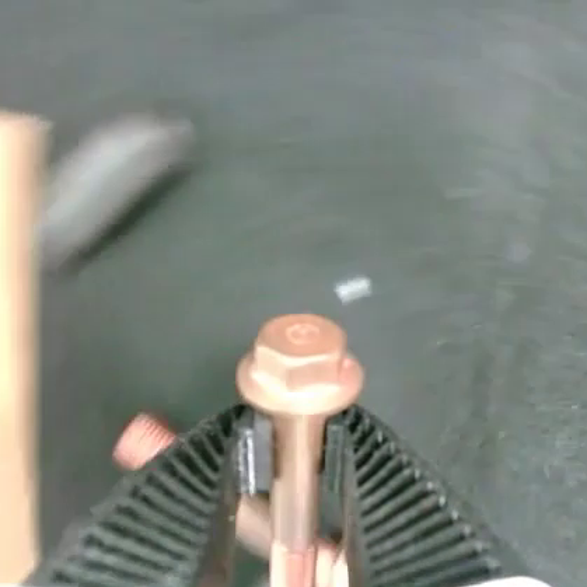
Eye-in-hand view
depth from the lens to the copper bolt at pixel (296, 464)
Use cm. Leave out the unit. 12.6
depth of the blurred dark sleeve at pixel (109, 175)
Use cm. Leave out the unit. 15.3
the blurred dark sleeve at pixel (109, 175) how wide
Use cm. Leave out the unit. 2.2
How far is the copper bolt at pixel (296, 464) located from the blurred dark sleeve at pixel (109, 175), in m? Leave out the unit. 0.084
